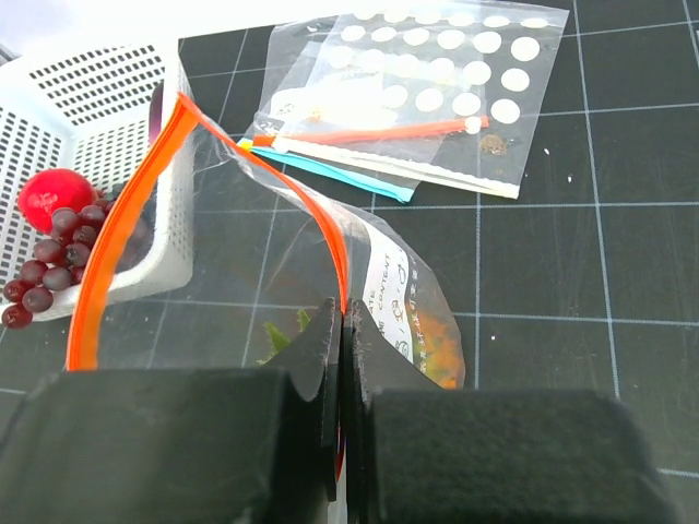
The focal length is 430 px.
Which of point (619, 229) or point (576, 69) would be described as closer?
point (619, 229)

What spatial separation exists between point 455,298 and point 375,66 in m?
0.30

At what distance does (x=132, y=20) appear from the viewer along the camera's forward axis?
25.51 inches

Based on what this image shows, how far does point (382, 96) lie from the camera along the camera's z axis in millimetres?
484

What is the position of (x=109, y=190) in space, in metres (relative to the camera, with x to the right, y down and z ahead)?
(-0.302, -0.089, 0.531)

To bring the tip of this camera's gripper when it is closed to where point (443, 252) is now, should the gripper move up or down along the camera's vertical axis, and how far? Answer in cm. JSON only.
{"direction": "up", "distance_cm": 2.6}

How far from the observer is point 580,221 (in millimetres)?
382

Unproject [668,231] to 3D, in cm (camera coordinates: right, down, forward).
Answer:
(27.1, -2.5, 36.0)

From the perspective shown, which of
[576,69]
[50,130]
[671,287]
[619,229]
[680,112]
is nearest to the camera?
[671,287]

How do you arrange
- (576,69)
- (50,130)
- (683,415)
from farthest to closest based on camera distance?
(50,130), (576,69), (683,415)

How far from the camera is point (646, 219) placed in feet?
1.21

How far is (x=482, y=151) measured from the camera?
1.412 feet

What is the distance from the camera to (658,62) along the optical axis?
425mm

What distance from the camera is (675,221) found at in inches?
14.26

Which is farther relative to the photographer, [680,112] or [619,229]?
[680,112]

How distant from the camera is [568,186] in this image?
1.303 ft

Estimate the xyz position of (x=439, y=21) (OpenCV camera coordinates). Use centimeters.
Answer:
(10.5, -28.5, 50.4)

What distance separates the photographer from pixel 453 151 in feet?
1.44

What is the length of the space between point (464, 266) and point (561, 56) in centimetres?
26.5

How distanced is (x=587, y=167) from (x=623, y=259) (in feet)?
0.31

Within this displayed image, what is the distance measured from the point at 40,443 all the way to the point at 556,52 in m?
0.54

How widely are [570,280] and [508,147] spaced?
146 millimetres

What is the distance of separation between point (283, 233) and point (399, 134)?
266mm

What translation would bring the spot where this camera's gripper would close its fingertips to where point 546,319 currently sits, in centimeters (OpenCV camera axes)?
(16.6, 3.1, 20.7)

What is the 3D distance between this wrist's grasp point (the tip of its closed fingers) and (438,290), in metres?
0.24

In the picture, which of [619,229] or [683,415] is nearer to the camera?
[683,415]

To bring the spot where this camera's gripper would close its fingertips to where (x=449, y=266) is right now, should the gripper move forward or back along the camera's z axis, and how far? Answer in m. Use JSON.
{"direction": "forward", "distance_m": 0.245}
